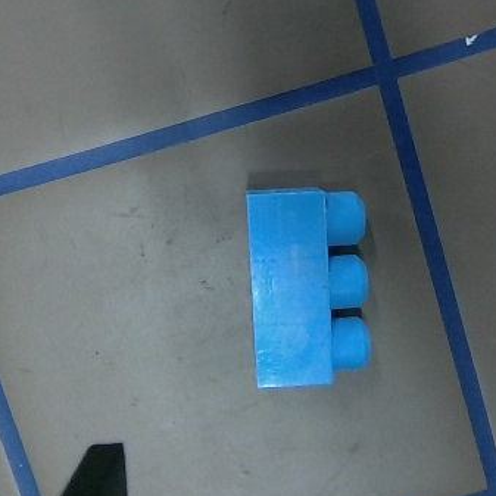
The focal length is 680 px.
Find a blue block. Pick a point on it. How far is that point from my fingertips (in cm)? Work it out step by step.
Where the fingertips would meet: at (337, 455), depth ≈ 16.0 cm
Blue block: at (302, 284), depth ≈ 32.7 cm
Forward = object depth − fingertip depth = 32.7 − 16.0 = 16.7 cm
Right of the fingertips ≈ -0.4 cm
Down from the fingertips ≈ -2.2 cm
Straight-line distance = √(forward² + right² + down²) = √(16.7² + (-0.4)² + (-2.2)²) = 16.8 cm
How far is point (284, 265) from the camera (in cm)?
32.6
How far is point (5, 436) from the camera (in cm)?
35.9
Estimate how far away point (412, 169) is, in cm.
35.7
